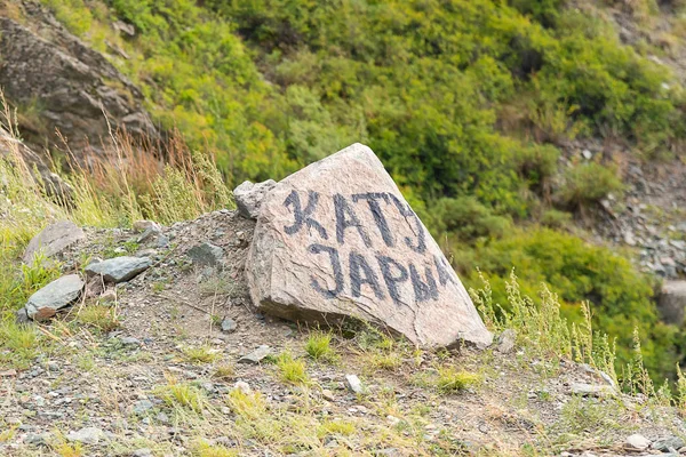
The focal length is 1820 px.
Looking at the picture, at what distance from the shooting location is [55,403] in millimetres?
7750

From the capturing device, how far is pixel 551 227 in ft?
76.4

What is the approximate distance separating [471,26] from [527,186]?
12.8 ft

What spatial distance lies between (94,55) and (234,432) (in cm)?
1164

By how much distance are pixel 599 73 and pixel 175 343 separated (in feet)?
61.5

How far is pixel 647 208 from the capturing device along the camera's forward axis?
25.1 meters

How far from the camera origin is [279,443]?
7.21 m

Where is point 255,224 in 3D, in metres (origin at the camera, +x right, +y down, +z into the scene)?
(-0.49, -0.02, 10.29)

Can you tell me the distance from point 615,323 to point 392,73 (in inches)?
261

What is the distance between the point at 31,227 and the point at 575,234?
13.3 m

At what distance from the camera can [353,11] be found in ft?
84.8

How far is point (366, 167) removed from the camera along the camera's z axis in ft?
33.7

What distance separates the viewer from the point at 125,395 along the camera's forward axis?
25.6ft

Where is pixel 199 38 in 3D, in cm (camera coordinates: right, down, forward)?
(-180, -239, 2280)

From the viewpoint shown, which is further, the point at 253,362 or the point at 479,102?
the point at 479,102

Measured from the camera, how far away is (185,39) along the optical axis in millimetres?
22594

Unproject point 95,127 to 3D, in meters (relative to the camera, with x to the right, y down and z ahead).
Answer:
(-2.39, -0.98, 17.55)

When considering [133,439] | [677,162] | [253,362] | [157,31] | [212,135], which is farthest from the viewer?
[677,162]

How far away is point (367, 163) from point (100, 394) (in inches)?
117

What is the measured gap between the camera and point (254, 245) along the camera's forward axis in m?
9.56

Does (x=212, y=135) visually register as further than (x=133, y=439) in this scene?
Yes

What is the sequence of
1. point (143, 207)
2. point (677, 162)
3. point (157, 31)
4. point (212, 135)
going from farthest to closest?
point (677, 162) > point (157, 31) > point (212, 135) > point (143, 207)
